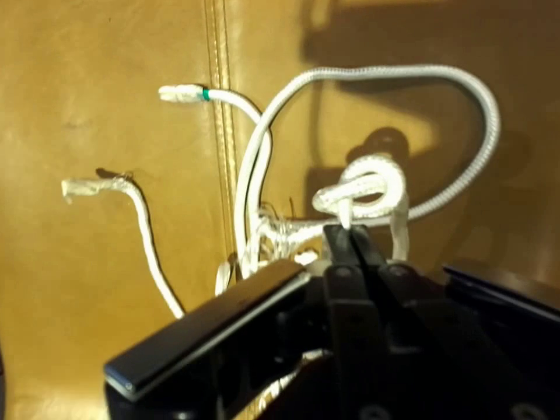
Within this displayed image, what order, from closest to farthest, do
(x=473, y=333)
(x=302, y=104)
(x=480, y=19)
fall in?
(x=473, y=333)
(x=480, y=19)
(x=302, y=104)

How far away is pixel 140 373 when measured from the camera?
0.278 ft

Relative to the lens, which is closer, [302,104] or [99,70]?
[302,104]

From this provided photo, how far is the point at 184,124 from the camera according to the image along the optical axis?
10.70 inches

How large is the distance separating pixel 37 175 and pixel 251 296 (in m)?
0.26

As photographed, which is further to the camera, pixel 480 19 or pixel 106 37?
pixel 106 37

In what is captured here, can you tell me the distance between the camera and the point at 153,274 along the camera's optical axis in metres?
0.30

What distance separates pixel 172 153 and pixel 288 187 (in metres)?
0.08

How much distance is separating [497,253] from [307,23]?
0.535 ft

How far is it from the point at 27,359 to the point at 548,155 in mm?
398

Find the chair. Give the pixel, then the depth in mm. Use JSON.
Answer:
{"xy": [94, 128], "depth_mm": 288}

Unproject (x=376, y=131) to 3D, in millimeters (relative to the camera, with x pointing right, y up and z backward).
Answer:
(54, 44, -238)

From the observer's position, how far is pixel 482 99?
21.6 cm

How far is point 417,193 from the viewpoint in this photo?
9.40 inches

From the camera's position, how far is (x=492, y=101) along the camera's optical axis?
214mm

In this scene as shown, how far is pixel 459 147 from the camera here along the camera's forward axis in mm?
227

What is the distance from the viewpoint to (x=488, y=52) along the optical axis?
214 mm

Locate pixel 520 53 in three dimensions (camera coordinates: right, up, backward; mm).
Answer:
(117, 76, -210)

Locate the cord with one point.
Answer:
[380, 72]
